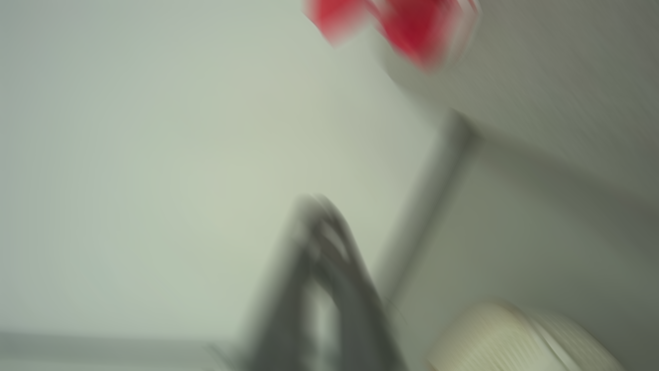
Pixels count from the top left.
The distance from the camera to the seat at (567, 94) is 15.6 centimetres.
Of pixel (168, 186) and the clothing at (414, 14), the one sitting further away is pixel (168, 186).
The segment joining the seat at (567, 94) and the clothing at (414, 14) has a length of 14.9 centimetres.
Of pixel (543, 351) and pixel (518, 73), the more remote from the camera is pixel (543, 351).
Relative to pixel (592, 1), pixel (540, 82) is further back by 3.6 centimetres.
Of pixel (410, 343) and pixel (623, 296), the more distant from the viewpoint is pixel (410, 343).
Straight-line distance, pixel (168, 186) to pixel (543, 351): 68.6 centimetres.
